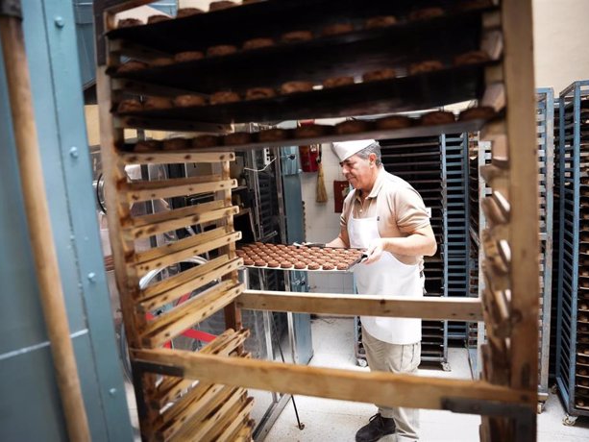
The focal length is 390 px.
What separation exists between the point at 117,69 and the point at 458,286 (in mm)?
3747

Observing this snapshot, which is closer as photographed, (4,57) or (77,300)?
(4,57)

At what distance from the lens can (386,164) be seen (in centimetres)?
385

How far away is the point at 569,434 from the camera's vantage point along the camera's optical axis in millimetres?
2907

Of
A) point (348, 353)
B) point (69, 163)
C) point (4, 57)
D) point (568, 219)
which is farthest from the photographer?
point (348, 353)

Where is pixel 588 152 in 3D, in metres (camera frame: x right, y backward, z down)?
(2.12, -2.85, -0.50)

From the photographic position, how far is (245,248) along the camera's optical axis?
289cm

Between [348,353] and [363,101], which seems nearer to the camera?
[363,101]

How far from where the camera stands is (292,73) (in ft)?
4.32

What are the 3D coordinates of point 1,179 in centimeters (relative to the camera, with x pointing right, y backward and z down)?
(-71, -92, -10)

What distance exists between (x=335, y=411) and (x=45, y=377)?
2.84m

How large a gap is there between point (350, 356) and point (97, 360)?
3412 mm

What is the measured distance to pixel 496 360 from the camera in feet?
3.18

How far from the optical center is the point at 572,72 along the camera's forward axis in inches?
161

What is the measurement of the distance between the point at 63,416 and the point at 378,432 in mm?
2556

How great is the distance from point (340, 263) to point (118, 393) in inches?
59.7

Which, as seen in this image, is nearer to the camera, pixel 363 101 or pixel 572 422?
pixel 363 101

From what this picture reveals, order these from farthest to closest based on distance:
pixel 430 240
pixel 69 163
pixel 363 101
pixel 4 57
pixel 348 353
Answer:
1. pixel 348 353
2. pixel 430 240
3. pixel 363 101
4. pixel 69 163
5. pixel 4 57

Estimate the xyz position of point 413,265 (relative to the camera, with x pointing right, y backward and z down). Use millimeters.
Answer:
(827, -2706, 310)

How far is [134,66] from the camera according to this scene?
1.11m

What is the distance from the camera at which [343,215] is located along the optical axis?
3.15 m

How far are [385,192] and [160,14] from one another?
1.96m

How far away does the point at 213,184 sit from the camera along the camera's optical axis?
1.61m
